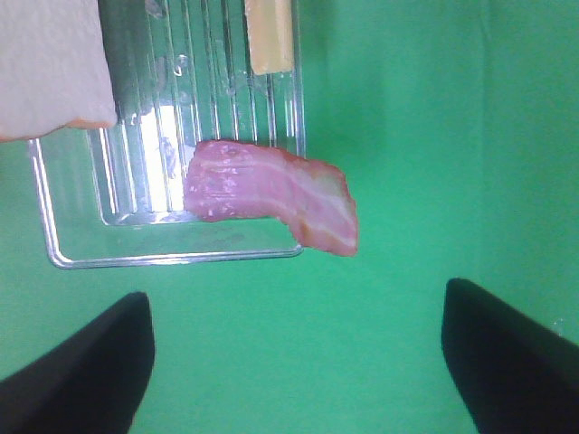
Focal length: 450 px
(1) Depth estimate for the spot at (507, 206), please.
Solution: Close to 28.0 cm.
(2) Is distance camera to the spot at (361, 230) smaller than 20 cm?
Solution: no
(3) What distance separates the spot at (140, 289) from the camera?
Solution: I'd estimate 29.4 cm.
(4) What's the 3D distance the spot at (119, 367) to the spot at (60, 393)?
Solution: roughly 2.4 cm
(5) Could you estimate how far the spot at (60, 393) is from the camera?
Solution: 7.6 cm, roughly.
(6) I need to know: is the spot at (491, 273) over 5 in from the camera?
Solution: yes
